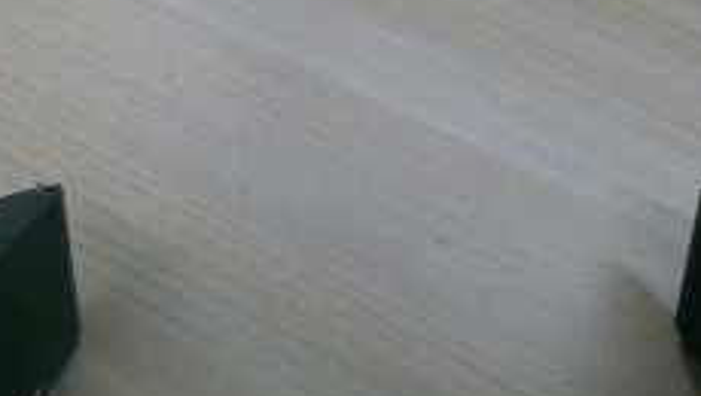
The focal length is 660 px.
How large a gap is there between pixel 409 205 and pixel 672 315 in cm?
4.2

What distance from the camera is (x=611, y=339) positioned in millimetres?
100

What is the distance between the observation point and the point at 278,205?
10.6 cm

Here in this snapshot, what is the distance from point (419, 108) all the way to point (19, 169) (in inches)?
2.68

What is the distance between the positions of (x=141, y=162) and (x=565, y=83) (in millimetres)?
75

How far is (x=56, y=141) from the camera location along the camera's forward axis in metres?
0.109

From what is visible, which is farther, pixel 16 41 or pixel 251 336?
pixel 16 41

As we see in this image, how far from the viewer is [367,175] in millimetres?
109

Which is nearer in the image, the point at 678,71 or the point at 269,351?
the point at 269,351

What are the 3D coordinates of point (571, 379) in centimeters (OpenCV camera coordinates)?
(3.1, 2.6, 9.7)

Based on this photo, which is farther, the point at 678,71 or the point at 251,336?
the point at 678,71

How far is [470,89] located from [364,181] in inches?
1.04

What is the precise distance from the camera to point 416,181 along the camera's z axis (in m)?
0.109

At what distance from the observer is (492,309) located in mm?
101

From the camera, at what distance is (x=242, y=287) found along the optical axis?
100 millimetres

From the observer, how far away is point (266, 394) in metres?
0.094

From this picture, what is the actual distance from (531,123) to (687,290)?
0.037 meters

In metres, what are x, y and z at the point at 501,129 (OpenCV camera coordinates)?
(0.026, -0.012, 0.114)

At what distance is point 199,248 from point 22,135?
3.8 cm

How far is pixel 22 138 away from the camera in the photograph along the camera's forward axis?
0.109m

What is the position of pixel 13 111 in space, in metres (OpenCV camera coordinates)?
(-0.059, -0.015, 0.112)
